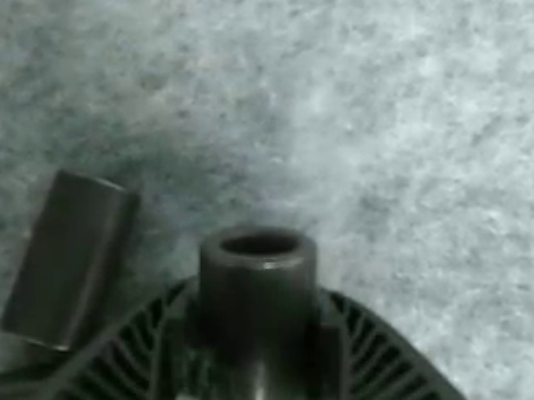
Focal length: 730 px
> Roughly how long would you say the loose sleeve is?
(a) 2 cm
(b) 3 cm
b
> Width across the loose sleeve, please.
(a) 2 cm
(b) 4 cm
a
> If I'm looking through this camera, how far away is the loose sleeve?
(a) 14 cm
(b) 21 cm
a
